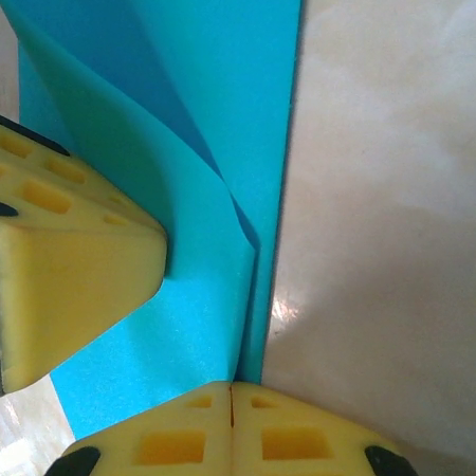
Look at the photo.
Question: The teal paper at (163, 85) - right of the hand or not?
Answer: No

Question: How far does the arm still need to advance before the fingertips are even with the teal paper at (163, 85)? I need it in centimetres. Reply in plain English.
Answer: The approach-axis offset between the TCP and the teal paper at (163, 85) is 2.4 cm.

